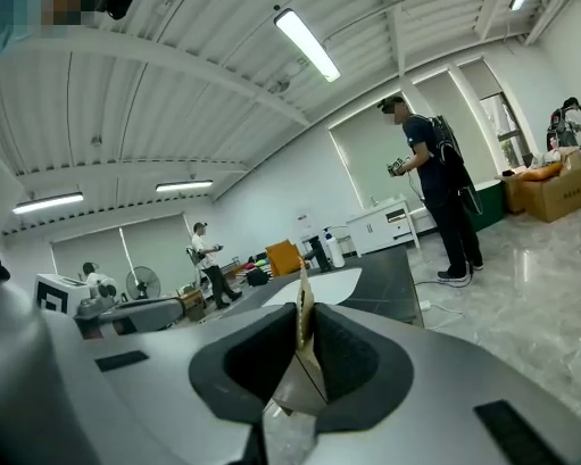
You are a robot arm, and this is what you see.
<question>Check which of the surface at <283, 182> and the surface at <329, 107> is farther from the camera.
1: the surface at <329, 107> 2: the surface at <283, 182></question>
<answer>2</answer>
<question>I need to know which of the surface at <400, 293> and the surface at <395, 143> is farther from the camera.
1: the surface at <395, 143> 2: the surface at <400, 293></question>
<answer>1</answer>
<question>distance from the surface at <283, 182> to the surface at <329, 107>?
1: 0.47 m 2: 1.16 m 3: 0.74 m 4: 1.83 m</question>
<answer>4</answer>
<question>Now find how far the surface at <395, 143> is from the surface at <223, 368>.
1: 1.66 m 2: 7.07 m 3: 3.42 m 4: 14.60 m</question>
<answer>3</answer>
<question>depth of the surface at <165, 157>
1: 5.11 m 2: 2.44 m</question>
<answer>2</answer>
<question>Give me the depth of the surface at <223, 368>.
1: 0.09 m 2: 0.07 m</question>
<answer>2</answer>
<question>Where along the depth axis is the surface at <246, 190>, counting from the camera?
1: 10.32 m 2: 6.75 m 3: 4.41 m</question>
<answer>3</answer>
